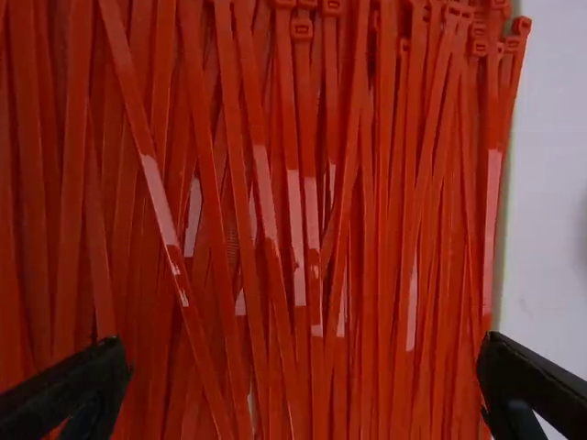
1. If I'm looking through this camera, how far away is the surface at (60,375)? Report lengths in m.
0.070 m.
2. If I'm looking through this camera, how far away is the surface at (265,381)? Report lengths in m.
0.150 m.
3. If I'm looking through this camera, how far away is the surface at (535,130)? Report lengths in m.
0.228 m.
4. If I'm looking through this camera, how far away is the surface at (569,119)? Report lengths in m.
0.243 m.
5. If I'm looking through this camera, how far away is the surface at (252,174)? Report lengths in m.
0.144 m.
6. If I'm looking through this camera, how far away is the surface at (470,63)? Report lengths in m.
0.187 m.
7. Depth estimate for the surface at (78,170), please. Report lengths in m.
0.116 m.
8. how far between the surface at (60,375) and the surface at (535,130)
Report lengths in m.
0.269 m.
